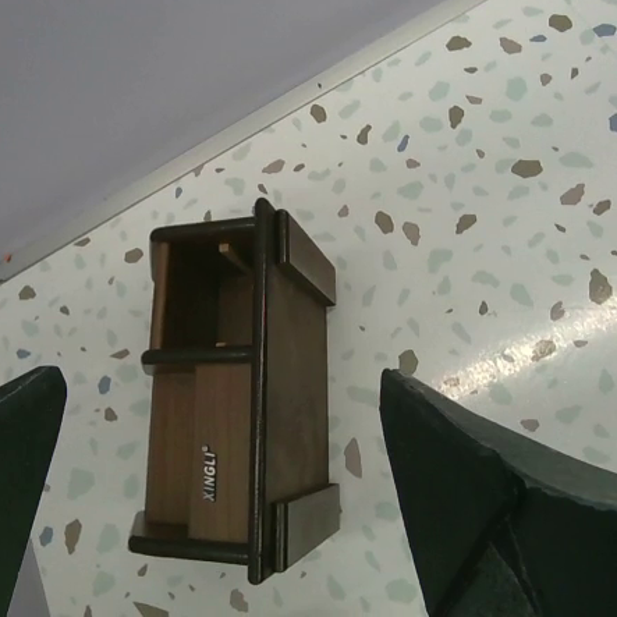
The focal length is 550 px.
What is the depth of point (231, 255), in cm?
34.5
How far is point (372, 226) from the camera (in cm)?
43.6
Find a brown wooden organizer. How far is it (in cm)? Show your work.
Pixel: (238, 492)
Edge pixels: (232, 561), (257, 202)
Apparent size = √((257 − 232)² + (561 − 202)²) = 360 px
Actual size ≈ 19.0 cm
Depth = focal length × actual size / apparent size = 550 × 19.0 / 360 = 29.0 cm
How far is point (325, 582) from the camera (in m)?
0.378
